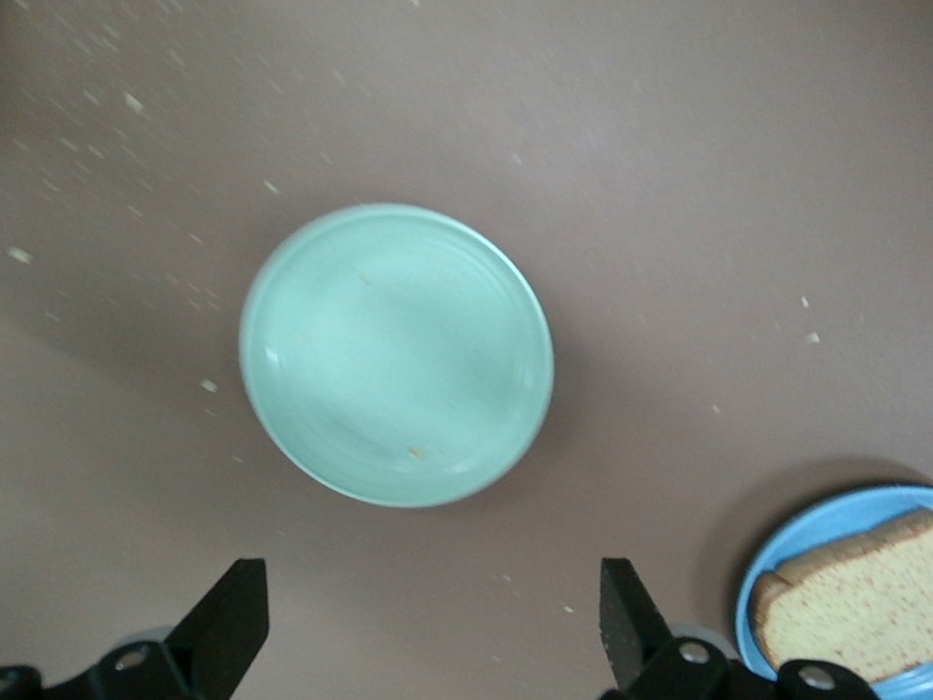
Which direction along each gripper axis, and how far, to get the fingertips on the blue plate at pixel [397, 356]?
Move the gripper 0.040 metres to the left, 0.043 metres up and 0.220 metres forward.
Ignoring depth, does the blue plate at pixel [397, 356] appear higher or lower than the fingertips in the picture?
The blue plate at pixel [397, 356] is higher in the picture.
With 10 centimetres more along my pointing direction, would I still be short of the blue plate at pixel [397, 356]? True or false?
true
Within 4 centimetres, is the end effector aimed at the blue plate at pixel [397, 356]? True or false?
false
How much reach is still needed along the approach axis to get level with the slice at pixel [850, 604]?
Something like 0.211 metres.
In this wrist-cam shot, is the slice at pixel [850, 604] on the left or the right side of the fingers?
Right, judging by the image.
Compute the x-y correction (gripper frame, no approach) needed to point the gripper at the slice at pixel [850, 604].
The alignment correction needed for the slice at pixel [850, 604] in the end effector's frame is 0.271 metres to the right and 0.128 metres down.
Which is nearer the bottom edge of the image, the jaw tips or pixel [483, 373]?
The jaw tips are closer to the bottom edge than pixel [483, 373].
